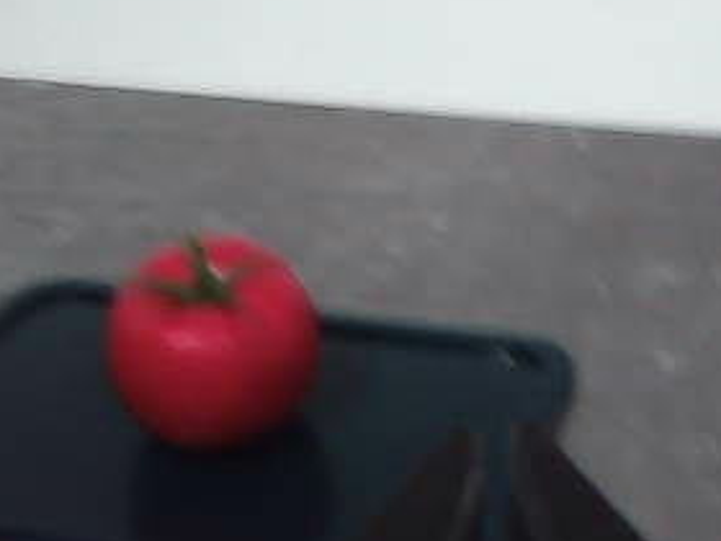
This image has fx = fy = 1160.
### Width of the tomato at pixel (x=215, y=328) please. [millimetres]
About 74 millimetres, judging by the image.

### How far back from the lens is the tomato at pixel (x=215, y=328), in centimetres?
Roughly 41.2 centimetres from the viewpoint.

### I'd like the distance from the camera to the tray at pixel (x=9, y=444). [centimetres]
44.4 centimetres.

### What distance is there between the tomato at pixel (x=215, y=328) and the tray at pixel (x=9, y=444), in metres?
The distance is about 0.104 metres.

